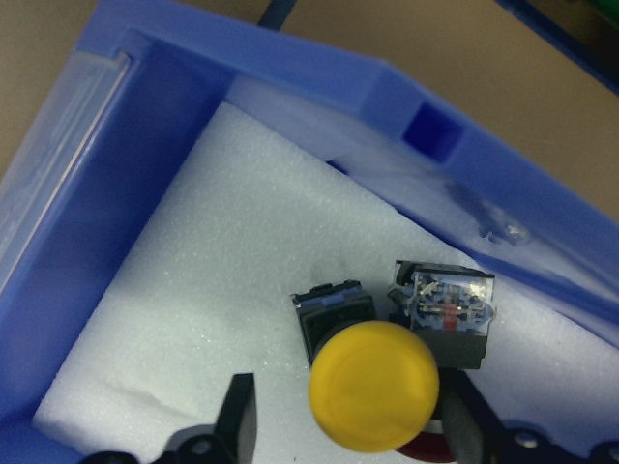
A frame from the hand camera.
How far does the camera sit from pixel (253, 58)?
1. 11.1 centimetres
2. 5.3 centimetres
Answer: 1. 11.1 centimetres
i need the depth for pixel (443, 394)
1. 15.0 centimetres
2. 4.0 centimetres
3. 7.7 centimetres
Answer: 1. 15.0 centimetres
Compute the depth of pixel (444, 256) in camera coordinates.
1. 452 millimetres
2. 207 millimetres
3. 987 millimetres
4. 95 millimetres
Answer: 2. 207 millimetres
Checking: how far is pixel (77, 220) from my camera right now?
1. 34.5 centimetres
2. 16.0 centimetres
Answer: 2. 16.0 centimetres
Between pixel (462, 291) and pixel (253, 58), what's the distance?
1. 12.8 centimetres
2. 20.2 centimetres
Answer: 1. 12.8 centimetres
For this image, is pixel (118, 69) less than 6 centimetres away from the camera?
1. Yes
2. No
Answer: 2. No
